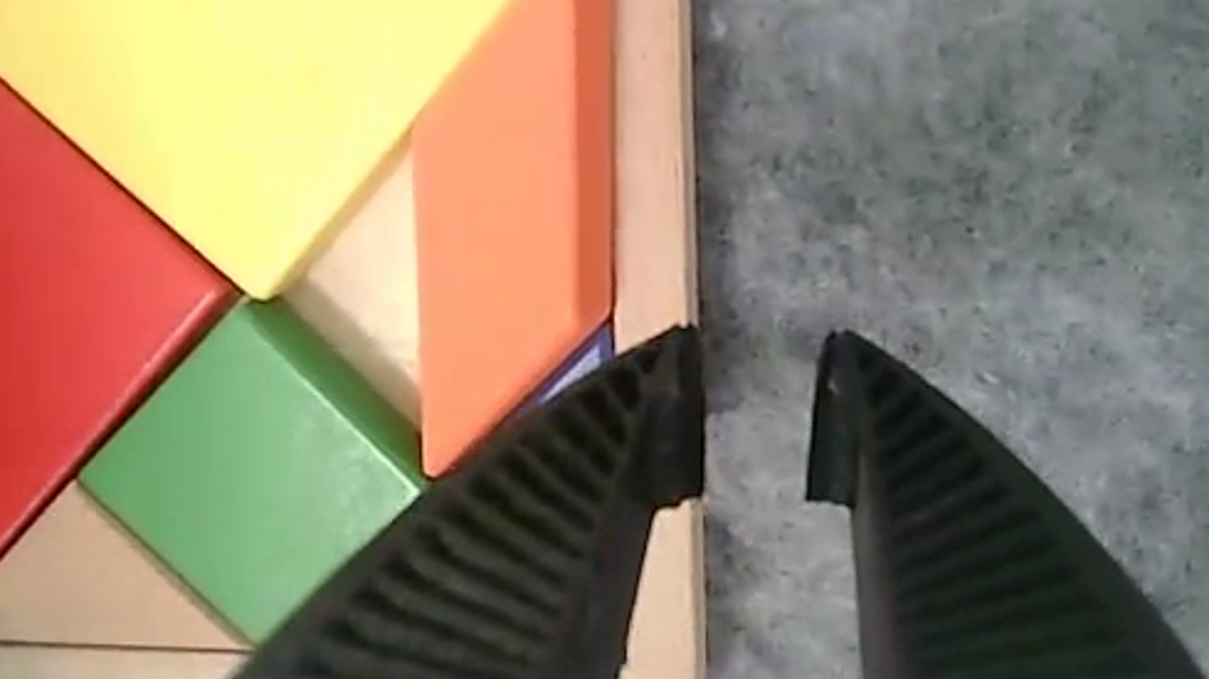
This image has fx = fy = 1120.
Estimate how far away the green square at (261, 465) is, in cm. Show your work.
True size ≈ 3.7 cm
Endpoints: (167, 564), (354, 370)
Apparent size = √((354 − 167)² + (564 − 370)²) = 269 px
Distance = focal length × true size ÷ apparent size = 1120 × 3.7 ÷ 269 = 15.4 cm
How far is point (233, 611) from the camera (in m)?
0.16
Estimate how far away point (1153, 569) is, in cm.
15.8
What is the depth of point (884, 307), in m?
0.16
